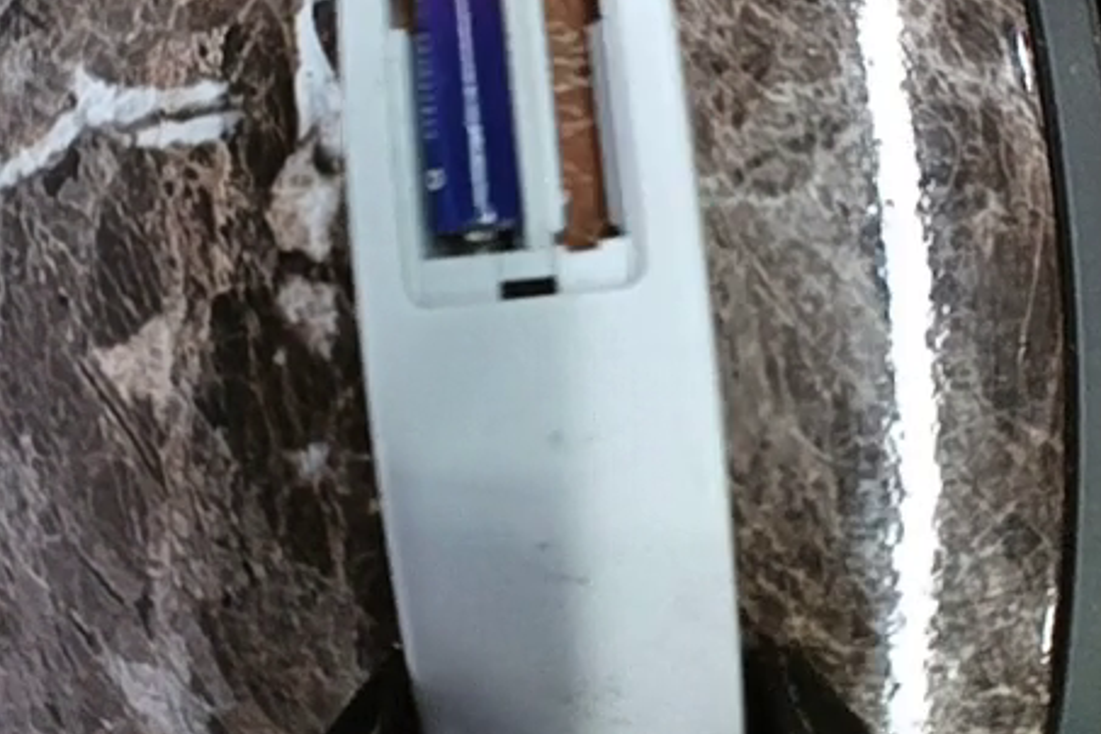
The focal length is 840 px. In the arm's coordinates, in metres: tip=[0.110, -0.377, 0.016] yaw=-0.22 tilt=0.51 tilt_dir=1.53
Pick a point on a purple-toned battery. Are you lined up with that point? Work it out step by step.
Purple-toned battery: pixel (460, 27)
Spot straight below the gripper: (592, 690)
Gap right in the picture ≈ -0.011 m
Gap up in the picture ≈ 0.076 m
Picture right, in the arm's axes = (cos(yaw), sin(yaw)) = (cos(-0.22), sin(-0.22)) = (0.976, -0.218)
Picture up, in the arm's axes = (-sin(yaw), cos(yaw)) = (0.218, 0.976)
Move = gap right * picture right + gap up * picture up = -0.011 * (0.976, -0.218) + 0.076 * (0.218, 0.976) = (0.006, 0.077) m
Target = tip + move = (0.110, -0.377) + (0.006, 0.077) = (0.116, -0.300) m
Length of the move = sqrt(0.006^2 + 0.077^2) = 0.077 m
Lined up (within 0.02 m)? 0.077 >= 0.02, so no
